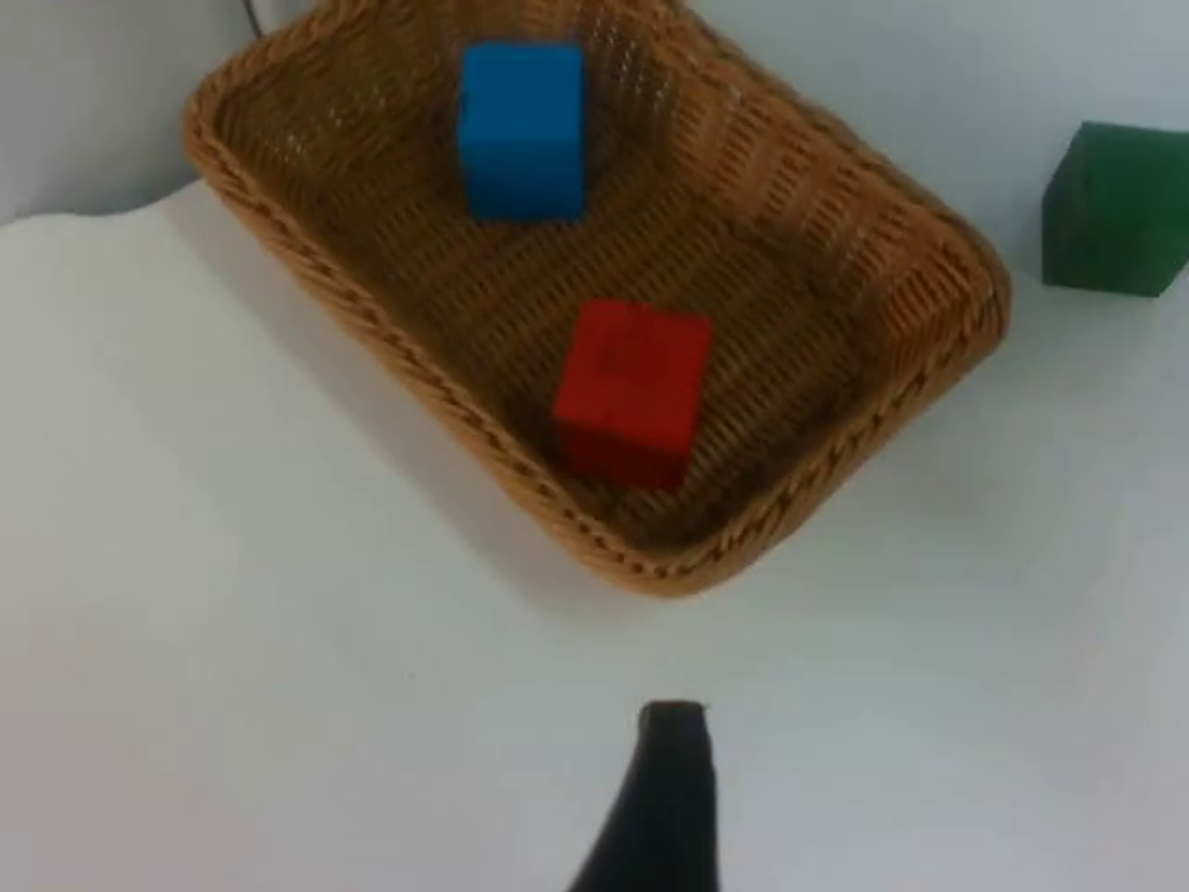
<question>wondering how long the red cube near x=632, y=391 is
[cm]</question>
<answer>~7.0 centimetres</answer>
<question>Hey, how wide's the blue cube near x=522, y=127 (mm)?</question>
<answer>~50 millimetres</answer>
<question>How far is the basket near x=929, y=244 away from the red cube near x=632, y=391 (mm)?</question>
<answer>~129 millimetres</answer>
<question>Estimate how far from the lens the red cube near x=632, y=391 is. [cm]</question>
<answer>~39.9 centimetres</answer>
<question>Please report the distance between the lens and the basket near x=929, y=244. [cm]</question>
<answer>~42.9 centimetres</answer>
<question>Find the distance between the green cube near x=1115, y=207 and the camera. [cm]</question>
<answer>~45.1 centimetres</answer>
